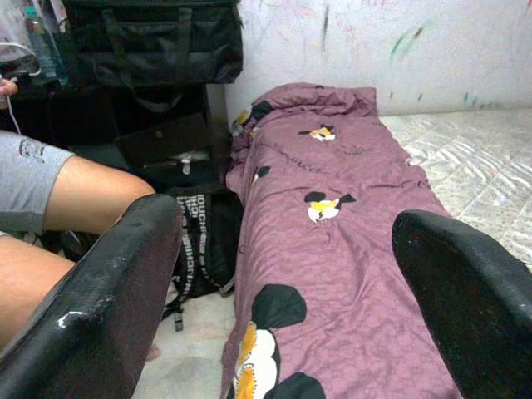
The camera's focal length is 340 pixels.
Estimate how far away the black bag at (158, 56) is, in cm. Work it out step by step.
Physical size ≈ 44.0 cm
Opposite edges: (78, 56), (242, 56)
Size in pixels = 242 − 78 = 164 px
Depth = focal length × physical size / size in pixels = 340 × 44.0 / 164 = 91.2 cm
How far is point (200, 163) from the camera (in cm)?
112.1
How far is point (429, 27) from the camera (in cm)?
124.7
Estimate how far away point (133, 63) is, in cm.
89.3
